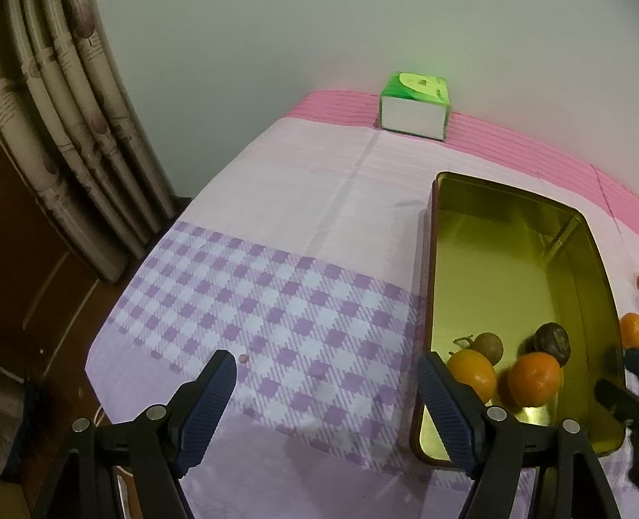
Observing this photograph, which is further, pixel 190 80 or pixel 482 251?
pixel 190 80

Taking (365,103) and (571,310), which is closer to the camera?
(571,310)

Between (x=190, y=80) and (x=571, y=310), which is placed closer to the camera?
(x=571, y=310)

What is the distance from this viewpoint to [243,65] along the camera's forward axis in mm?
499

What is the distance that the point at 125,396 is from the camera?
180 millimetres

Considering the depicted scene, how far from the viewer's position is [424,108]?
33.0 centimetres

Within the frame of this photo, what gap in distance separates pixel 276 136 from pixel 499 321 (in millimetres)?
364

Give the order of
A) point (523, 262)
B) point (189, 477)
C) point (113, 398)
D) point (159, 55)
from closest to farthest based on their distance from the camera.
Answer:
point (189, 477) → point (113, 398) → point (523, 262) → point (159, 55)

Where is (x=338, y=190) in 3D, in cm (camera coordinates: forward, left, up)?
(29.9, -2.0, 7.4)

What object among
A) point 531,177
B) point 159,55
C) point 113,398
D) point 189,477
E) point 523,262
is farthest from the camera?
point 159,55

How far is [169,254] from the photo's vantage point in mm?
267

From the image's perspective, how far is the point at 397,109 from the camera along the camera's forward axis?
0.35 meters

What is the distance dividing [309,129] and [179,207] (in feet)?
2.75

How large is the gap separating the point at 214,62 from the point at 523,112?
0.63 metres

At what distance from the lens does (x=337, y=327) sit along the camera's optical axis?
206mm

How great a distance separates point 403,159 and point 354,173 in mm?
70

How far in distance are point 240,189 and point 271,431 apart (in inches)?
10.04

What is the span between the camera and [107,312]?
0.85 metres

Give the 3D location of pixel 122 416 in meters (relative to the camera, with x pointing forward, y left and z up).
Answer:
(0.169, 0.165, -0.126)

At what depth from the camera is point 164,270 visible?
255mm

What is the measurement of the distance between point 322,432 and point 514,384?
0.444 feet

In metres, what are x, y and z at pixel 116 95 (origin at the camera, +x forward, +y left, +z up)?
(0.623, 0.634, 0.527)

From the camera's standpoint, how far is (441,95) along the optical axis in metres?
0.33
